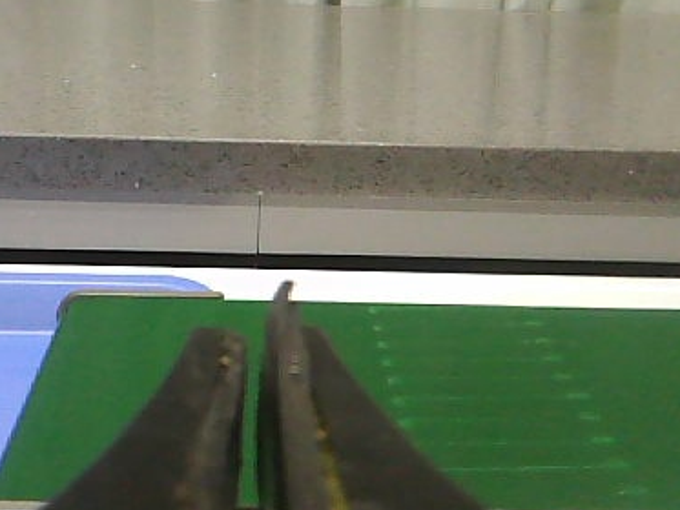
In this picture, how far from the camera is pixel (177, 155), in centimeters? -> about 57.3 centimeters
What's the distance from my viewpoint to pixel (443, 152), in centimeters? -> about 58.8 centimeters
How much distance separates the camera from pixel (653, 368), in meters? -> about 0.408 meters
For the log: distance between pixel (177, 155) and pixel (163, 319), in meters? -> about 0.187 meters
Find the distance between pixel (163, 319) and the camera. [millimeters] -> about 413 millimeters
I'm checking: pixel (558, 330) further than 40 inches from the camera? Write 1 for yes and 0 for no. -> 0
